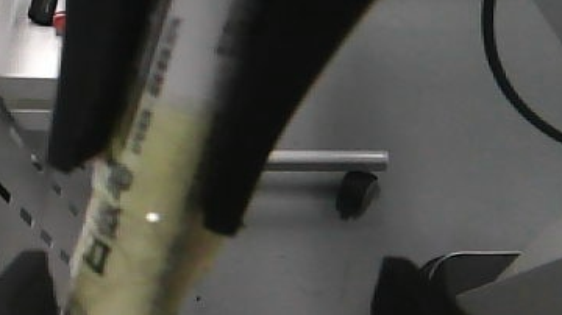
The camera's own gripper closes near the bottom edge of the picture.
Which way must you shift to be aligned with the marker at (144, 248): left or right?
left
